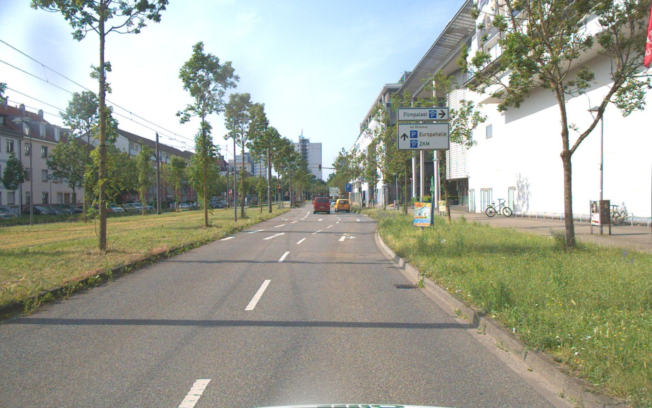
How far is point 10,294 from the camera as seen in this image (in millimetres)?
7652

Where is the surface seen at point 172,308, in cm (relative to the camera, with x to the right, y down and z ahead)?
(-225, 145, 776)

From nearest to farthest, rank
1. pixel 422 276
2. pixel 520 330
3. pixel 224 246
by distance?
pixel 520 330 → pixel 422 276 → pixel 224 246

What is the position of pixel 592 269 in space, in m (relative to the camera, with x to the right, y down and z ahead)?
(4.08, 1.03, 8.55)

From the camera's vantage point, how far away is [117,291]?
9.23 metres

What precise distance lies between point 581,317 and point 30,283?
800 cm

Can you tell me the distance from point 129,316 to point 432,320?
396 centimetres

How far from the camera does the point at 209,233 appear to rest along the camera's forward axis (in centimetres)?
2152

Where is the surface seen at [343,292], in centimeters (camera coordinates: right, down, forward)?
(20, 148, 931)

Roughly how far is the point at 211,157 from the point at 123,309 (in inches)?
768

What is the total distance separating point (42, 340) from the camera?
6.04 m

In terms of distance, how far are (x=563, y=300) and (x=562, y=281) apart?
1.98 m

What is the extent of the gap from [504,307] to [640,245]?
11457 mm

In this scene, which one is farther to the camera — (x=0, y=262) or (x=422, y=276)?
(x=0, y=262)

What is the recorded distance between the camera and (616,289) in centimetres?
684

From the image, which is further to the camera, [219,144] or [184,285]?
[219,144]

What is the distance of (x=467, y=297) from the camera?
7.75m

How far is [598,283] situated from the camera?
7.96m

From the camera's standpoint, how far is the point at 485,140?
48.8 m

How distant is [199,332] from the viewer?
643 cm

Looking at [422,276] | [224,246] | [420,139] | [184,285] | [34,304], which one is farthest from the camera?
[420,139]

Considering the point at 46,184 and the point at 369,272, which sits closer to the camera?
the point at 369,272

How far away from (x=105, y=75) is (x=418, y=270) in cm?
901
